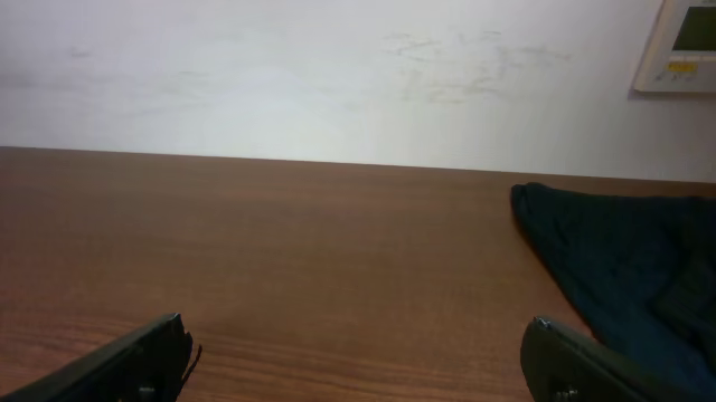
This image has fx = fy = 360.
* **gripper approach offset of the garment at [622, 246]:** 10.8 in
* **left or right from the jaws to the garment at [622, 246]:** Right
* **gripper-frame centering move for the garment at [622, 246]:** Right: 11.7 in and down: 5.6 in
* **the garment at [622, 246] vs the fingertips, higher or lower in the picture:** Higher
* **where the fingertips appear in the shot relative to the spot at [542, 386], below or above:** Above
